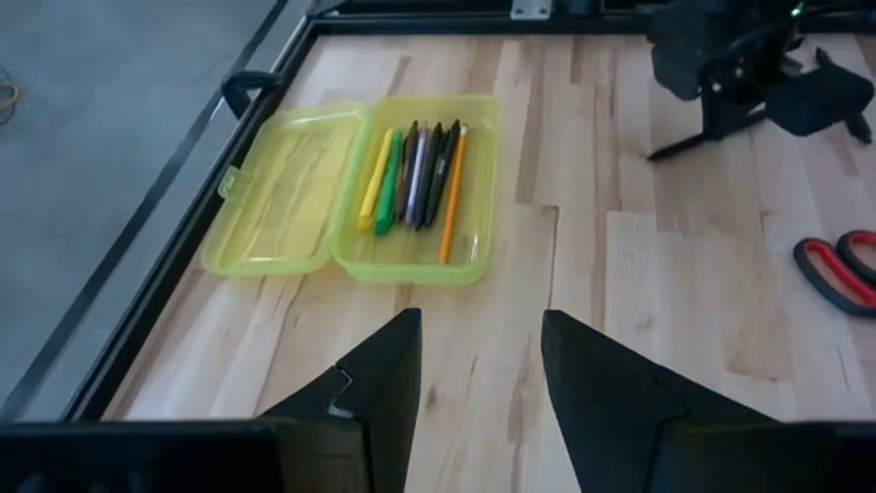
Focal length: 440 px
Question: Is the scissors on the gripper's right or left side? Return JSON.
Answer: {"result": "right"}

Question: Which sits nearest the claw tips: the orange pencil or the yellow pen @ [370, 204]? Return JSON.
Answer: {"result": "yellow pen"}

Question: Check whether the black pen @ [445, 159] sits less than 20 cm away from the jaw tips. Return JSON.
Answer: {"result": false}

